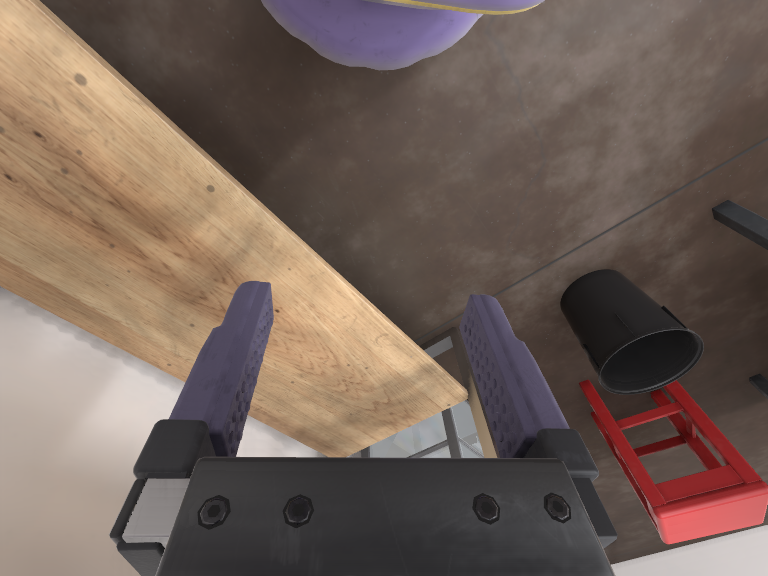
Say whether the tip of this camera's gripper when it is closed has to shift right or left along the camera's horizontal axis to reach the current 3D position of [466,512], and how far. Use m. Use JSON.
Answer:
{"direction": "right", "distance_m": 0.018}

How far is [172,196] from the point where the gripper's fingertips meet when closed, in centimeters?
57.6

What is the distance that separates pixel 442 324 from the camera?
1.130 metres

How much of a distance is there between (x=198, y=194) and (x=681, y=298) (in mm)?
1352

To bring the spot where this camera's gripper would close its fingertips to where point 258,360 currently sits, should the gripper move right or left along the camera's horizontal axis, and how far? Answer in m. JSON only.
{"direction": "left", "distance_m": 0.033}

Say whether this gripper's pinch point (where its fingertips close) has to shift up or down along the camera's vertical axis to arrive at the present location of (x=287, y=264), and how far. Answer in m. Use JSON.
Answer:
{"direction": "up", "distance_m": 0.050}

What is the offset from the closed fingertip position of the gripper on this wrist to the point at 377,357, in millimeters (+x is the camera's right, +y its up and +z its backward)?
(-11, -155, -705)

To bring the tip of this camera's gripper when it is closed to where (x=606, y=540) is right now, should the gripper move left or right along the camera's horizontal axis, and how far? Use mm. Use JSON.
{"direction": "right", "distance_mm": 48}

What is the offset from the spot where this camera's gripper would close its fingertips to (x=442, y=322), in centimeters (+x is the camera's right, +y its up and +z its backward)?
(18.7, -10.1, -99.5)

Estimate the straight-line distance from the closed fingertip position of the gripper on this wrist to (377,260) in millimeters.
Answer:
844

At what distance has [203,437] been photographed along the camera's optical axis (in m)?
0.075

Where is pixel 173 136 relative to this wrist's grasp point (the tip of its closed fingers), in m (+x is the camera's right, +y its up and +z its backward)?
(-0.300, 0.226, -0.391)

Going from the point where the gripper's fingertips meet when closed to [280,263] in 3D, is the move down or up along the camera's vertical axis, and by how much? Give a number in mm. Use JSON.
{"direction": "up", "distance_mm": 52}

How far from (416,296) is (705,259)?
0.834m

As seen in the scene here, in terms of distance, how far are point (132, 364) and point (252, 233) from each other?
1.637 feet

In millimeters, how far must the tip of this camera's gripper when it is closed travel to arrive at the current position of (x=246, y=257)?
579

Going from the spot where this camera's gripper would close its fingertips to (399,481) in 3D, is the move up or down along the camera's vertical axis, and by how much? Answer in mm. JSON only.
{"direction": "down", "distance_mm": 28}

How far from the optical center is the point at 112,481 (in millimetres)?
692

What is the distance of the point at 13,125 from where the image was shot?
1.643 ft

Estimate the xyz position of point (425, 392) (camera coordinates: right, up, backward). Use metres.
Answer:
(0.107, -0.269, -0.928)
